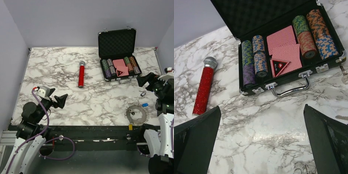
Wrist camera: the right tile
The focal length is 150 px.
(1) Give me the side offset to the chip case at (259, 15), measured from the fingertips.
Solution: 18 mm to the left.
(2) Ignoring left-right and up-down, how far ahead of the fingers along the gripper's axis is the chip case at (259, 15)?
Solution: 415 mm more.
